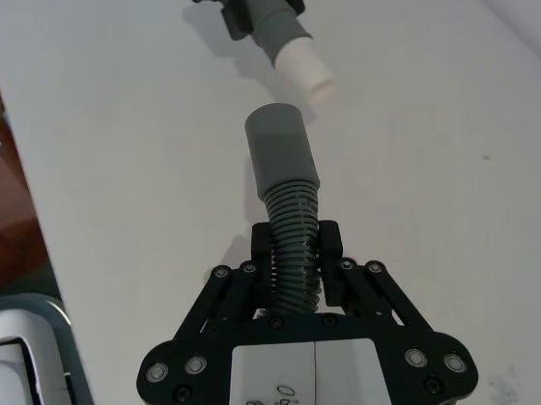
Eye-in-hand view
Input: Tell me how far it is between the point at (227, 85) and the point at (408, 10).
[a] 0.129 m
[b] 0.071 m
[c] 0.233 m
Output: [c]
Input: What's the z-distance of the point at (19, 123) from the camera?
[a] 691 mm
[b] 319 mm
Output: [b]
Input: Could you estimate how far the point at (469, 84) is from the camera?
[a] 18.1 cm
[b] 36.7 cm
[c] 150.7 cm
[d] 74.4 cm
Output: [b]
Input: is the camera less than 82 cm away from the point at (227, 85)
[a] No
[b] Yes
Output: [b]
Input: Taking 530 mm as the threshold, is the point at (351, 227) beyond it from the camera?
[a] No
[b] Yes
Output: [a]
